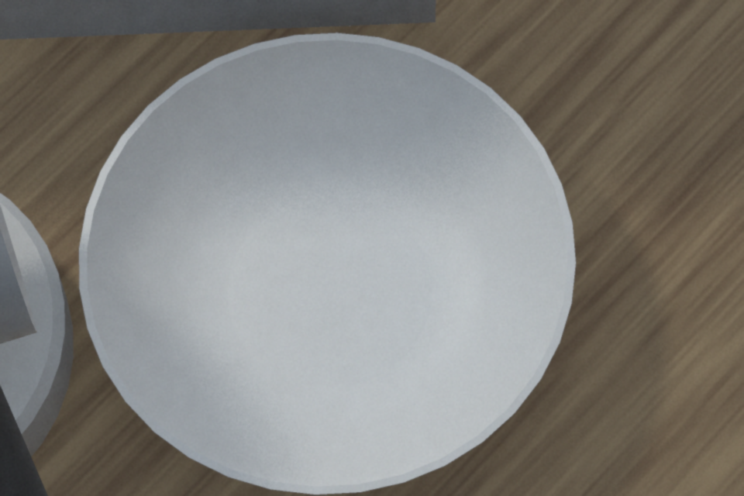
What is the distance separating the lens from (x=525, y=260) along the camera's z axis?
40.23 inches

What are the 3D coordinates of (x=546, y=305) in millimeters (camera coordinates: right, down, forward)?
(66, 22, 1005)

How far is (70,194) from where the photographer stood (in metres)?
1.059

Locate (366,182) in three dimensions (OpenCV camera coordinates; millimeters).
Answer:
(-2, -26, 1054)

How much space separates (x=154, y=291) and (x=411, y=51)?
135mm

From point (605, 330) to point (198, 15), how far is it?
0.206 m

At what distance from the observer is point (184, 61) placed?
108.0cm

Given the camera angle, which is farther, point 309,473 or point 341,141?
point 341,141

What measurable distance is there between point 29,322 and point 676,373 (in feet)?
0.864

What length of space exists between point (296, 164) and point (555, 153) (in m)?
0.103

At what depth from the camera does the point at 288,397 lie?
1.021 metres

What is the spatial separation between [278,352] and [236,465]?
6.4cm

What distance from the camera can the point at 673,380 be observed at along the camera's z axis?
3.364ft

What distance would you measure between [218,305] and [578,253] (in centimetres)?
14.2

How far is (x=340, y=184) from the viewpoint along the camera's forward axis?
41.48 inches

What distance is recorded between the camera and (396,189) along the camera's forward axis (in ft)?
3.452

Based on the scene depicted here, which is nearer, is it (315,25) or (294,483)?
(294,483)

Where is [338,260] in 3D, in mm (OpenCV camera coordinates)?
(-13, 5, 1042)

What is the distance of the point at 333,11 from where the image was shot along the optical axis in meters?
1.072

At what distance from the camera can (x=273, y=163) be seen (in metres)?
1.054
